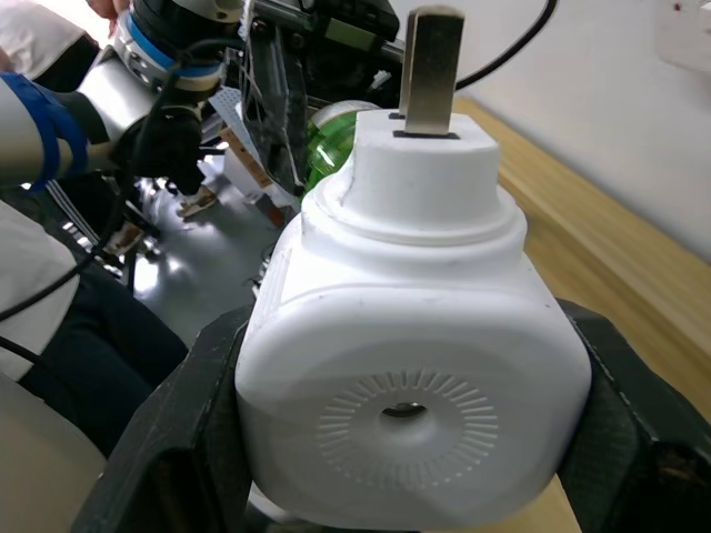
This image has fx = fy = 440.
1. In this picture, how far from the camera is the spot at pixel column 540, row 124? In cm, please.
49.7
2. Give the depth of the spot at pixel column 606, row 389 relative to the camera. In cm, please.
6.4
3. What's the depth to the spot at pixel column 377, row 257? In cm, please.
6.1
4. Guess how far the spot at pixel column 634, row 356 is from the lens. In cm, please.
6.9
5. At what distance from the camera does the spot at pixel column 434, row 403 appear? In cm, please.
6.9
6. From where this photo was taken, how far away is the spot at pixel column 434, row 508? In cm, please.
7.9
7. Checking: how far is the spot at pixel column 279, row 501 from my camera right now? In cm, please.
7.6
